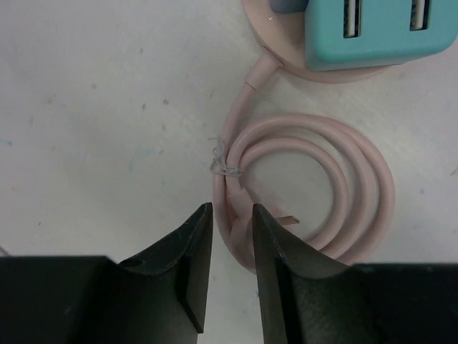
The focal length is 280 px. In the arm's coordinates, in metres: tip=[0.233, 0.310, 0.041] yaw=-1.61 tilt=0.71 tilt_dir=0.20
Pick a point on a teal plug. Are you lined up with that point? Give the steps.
Teal plug: pixel (379, 32)
Going straight down, the gripper lands at: (237, 202)
Gap right in the picture ~ 0.055 m
Gap up in the picture ~ 0.072 m
Picture right, in the arm's axes = (cos(yaw), sin(yaw)) = (cos(-1.61), sin(-1.61)) = (-0.039, -0.999)
Picture up, in the arm's axes = (-sin(yaw), cos(yaw)) = (0.999, -0.039)
Move = gap right * picture right + gap up * picture up = 0.055 * (-0.039, -0.999) + 0.072 * (0.999, -0.039) = (0.070, -0.058) m
Goal = tip + move = (0.233, 0.310) + (0.070, -0.058) = (0.303, 0.252) m
Length of the move = sqrt(0.070**2 + (-0.058)**2) = 0.091 m
Lined up (within 0.02 m)? 0.091 >= 0.02, so no
